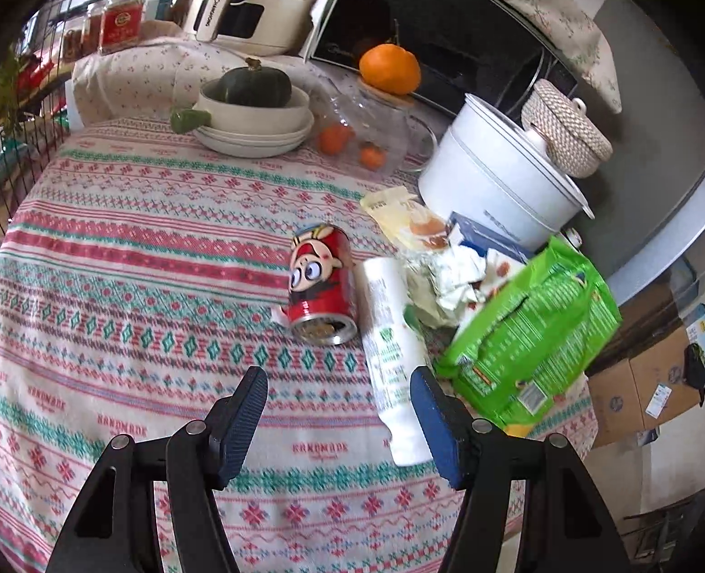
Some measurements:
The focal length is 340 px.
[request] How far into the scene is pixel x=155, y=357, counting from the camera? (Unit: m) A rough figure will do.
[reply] 0.17m from the camera.
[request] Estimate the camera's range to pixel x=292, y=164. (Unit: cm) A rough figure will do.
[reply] Its depth is about 35cm.
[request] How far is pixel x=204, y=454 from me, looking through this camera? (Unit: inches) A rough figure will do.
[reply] Pixel x=204, y=454 sits about 2in away.
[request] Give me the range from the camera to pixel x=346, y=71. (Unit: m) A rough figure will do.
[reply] Approximately 0.35m.
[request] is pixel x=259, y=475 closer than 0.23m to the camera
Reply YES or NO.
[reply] YES.
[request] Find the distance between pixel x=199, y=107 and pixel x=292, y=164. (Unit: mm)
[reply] Just about 151mm.
